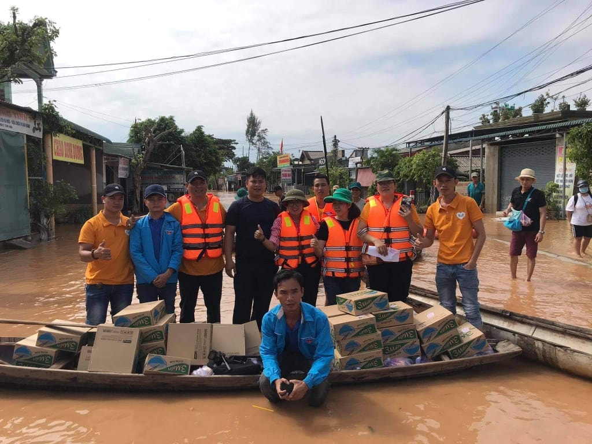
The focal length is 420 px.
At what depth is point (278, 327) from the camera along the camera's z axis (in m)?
3.33

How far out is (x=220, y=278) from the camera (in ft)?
14.4

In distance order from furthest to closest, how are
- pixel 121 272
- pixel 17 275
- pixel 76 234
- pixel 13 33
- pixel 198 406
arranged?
pixel 76 234 → pixel 13 33 → pixel 17 275 → pixel 121 272 → pixel 198 406

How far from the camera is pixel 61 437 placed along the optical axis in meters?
3.01

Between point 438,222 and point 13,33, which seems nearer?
point 438,222

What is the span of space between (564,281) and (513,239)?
1.47 metres

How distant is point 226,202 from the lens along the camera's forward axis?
112ft

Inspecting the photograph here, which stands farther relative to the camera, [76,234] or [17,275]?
[76,234]

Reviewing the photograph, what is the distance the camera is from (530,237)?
665 centimetres

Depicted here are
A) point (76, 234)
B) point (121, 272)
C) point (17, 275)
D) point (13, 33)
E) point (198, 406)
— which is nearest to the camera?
point (198, 406)

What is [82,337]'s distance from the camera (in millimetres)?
3779

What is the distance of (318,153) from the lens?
174 feet

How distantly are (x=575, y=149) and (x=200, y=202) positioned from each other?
36.0 feet

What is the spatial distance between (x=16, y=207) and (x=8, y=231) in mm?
668

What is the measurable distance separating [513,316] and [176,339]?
3.43m

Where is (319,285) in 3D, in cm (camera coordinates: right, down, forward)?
(43, 116, 768)

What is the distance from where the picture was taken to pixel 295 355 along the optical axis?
3408 mm

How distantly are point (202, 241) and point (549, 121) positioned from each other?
63.4 ft

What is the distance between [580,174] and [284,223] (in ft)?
34.1

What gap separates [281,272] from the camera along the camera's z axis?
3.28 m

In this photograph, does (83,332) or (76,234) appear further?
(76,234)

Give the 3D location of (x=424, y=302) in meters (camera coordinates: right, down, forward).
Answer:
(1.53, 0.96, 5.04)

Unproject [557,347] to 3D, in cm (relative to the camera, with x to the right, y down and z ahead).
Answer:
(236, 113, 382)
